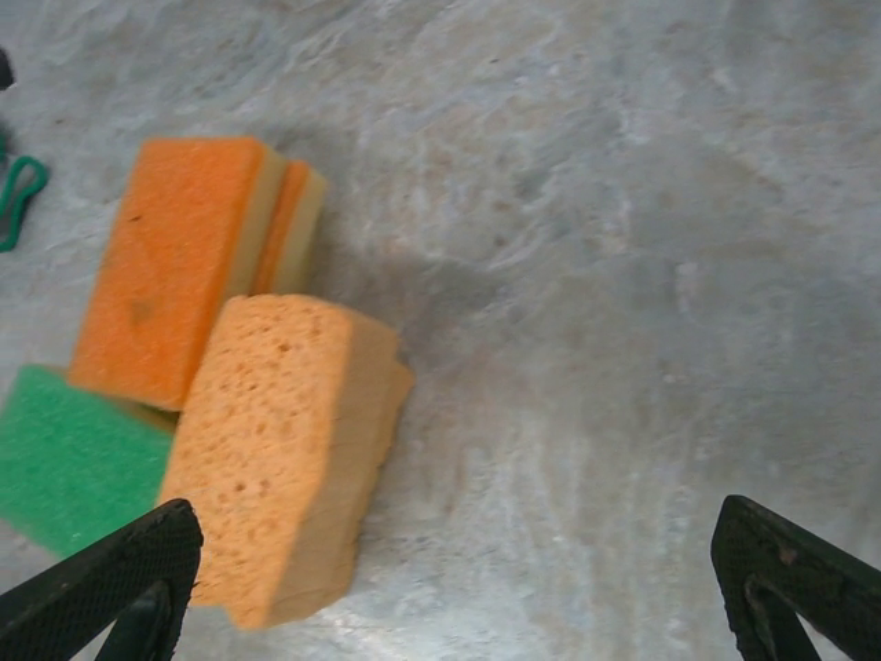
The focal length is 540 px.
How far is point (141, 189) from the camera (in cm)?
23.8
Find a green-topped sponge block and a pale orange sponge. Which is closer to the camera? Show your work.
Green-topped sponge block: pixel (84, 455), depth ~ 24.1 cm
Pale orange sponge: pixel (300, 386), depth ~ 18.1 cm
Compare the depths: 18.1 < 24.1
Answer: pale orange sponge
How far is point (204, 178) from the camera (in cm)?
22.6
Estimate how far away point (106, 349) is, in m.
0.221
